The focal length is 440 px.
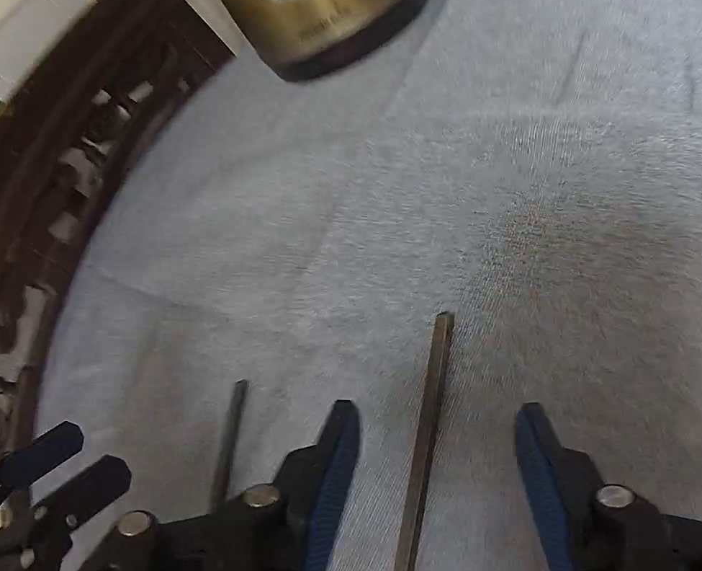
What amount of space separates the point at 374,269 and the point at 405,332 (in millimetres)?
38

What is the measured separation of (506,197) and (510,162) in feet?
0.069

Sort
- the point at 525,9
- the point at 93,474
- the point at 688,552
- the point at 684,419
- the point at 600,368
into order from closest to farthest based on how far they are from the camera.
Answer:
the point at 688,552
the point at 684,419
the point at 600,368
the point at 93,474
the point at 525,9

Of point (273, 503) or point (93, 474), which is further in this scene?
point (93, 474)

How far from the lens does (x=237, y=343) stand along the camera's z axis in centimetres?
23.7

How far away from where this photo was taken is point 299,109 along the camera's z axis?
0.321 m

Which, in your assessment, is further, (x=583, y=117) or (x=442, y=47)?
(x=442, y=47)

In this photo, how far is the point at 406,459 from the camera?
15.7cm

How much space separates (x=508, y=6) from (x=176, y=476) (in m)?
0.369

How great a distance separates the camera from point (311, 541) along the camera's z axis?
0.249ft

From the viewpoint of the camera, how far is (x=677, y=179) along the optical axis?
0.140 metres

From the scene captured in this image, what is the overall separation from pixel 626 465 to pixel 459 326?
0.272 ft

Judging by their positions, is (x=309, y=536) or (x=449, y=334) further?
(x=449, y=334)

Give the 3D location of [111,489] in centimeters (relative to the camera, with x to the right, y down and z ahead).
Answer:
(-10.7, 8.4, 15.6)

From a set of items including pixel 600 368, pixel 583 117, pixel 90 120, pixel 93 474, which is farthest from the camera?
pixel 90 120

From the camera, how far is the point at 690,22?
16.5 cm

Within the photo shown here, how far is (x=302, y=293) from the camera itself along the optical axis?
0.740 ft

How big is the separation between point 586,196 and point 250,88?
0.350m

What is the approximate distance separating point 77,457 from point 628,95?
1.521 ft

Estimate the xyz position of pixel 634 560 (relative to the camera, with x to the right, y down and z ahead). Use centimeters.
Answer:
(4.5, 4.7, 5.2)

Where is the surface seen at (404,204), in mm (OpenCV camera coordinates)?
(26, -40, 215)

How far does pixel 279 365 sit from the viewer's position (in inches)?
8.41

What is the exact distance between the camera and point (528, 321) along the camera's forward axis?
154mm
